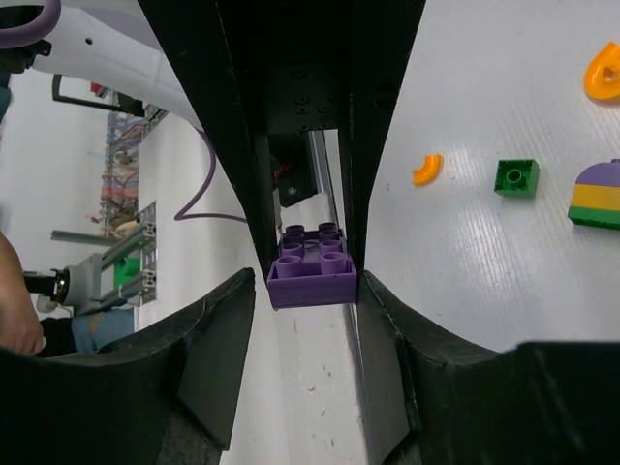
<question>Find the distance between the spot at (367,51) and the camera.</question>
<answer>It's 11.4 cm away.</answer>
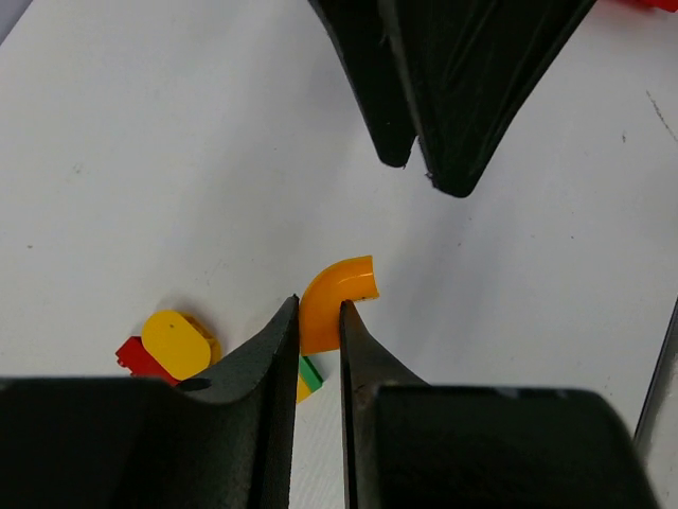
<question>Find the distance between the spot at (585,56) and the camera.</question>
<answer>It's 41.2 cm away.</answer>
